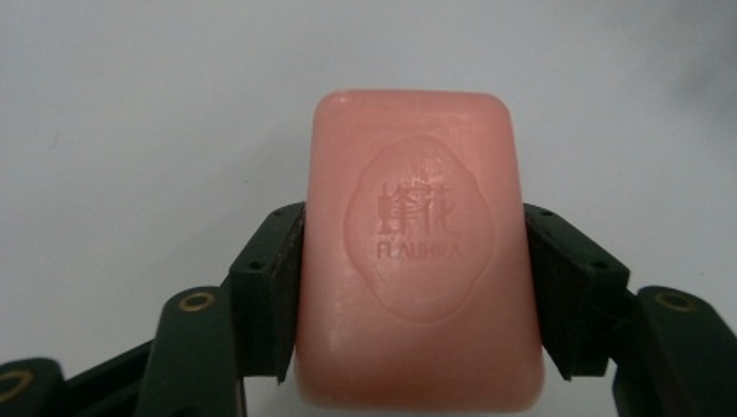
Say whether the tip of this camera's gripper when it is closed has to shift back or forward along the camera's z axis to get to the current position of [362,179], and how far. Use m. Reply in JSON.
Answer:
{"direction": "back", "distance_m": 0.028}

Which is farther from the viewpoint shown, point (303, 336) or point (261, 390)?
point (261, 390)

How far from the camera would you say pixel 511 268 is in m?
0.081

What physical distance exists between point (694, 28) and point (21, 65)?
1.009 feet

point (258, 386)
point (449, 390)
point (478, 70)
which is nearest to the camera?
point (449, 390)

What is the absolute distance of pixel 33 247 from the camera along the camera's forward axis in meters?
0.135

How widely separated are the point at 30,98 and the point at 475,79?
0.190 m

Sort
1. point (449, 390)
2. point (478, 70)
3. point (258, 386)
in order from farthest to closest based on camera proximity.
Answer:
point (478, 70) → point (258, 386) → point (449, 390)

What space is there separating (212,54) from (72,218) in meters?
0.088

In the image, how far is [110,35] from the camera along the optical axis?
17.1cm

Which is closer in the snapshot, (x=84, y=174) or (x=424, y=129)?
(x=424, y=129)

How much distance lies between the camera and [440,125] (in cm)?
8.9

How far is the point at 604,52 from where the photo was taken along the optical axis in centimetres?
17.2

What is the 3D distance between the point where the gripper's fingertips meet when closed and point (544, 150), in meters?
0.080

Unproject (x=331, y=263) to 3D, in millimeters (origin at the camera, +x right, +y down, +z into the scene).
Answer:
(-8, 12, 81)

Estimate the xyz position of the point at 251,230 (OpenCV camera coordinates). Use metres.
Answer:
(-0.043, 0.008, 0.139)

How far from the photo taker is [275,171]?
0.485 ft

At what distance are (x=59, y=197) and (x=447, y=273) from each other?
0.489 feet

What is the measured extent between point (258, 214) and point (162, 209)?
0.119 feet

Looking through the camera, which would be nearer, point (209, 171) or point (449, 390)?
point (449, 390)

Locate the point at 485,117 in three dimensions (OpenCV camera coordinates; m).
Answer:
(0.028, -0.022, 0.091)

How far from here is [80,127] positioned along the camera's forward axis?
15.3cm

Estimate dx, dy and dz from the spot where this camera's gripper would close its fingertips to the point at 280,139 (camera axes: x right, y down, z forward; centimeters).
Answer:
(-4.5, -3.5, 3.9)

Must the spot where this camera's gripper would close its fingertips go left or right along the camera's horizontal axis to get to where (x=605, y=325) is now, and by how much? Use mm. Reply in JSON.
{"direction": "right", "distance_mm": 34}

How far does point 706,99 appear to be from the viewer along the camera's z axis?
16.4 centimetres

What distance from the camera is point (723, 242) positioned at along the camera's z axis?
5.54 inches

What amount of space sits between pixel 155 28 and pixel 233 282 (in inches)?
6.30
